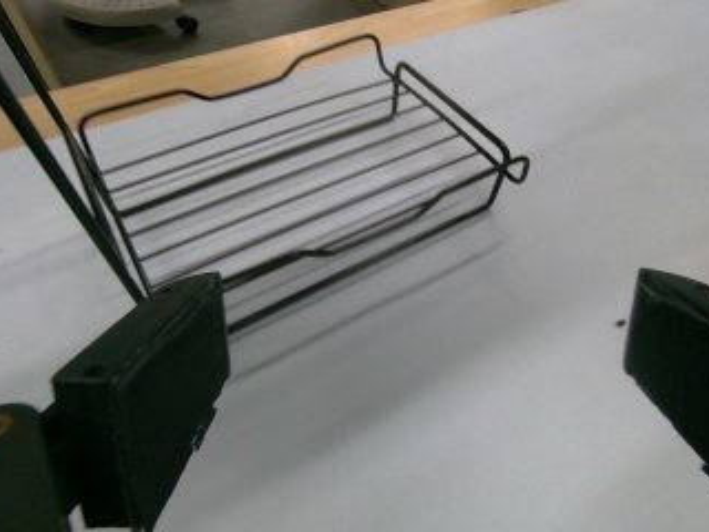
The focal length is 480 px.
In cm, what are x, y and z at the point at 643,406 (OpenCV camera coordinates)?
(13.5, 6.5, 21.6)

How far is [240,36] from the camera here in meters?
1.632

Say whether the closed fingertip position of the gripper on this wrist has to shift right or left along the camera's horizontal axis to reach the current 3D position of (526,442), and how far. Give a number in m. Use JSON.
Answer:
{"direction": "right", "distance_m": 0.060}

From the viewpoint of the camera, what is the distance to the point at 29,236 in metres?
0.278

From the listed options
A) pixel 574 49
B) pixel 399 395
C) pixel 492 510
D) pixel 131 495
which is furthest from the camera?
pixel 574 49

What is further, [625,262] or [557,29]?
[557,29]

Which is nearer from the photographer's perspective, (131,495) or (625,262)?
(131,495)

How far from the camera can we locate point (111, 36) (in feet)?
5.267

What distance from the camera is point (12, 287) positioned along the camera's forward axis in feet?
0.840

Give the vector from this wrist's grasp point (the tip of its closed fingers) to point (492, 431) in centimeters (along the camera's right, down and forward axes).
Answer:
(4.6, 6.6, 9.7)

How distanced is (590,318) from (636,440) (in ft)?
0.209

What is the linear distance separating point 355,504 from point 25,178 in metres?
0.279

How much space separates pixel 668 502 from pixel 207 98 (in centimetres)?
37.0

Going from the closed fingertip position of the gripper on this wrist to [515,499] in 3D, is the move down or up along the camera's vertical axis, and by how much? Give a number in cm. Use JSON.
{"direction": "down", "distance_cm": 8.8}

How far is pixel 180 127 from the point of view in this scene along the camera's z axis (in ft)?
1.131

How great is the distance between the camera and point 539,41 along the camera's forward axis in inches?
16.93

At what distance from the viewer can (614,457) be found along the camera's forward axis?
0.202m

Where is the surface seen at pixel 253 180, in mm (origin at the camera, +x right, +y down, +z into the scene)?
(-64, -54, 310)

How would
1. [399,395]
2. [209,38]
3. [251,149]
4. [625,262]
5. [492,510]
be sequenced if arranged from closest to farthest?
[492,510], [399,395], [625,262], [251,149], [209,38]

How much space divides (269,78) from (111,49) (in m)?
1.440

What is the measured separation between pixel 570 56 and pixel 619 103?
74 millimetres

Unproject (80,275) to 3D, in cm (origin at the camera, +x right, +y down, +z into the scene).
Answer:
(-14.5, 0.5, 26.1)

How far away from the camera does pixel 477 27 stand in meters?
0.443

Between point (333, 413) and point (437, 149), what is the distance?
19.8 cm

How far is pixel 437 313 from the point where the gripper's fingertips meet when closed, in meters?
0.139

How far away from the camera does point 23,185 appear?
0.997 feet

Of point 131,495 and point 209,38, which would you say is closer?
point 131,495
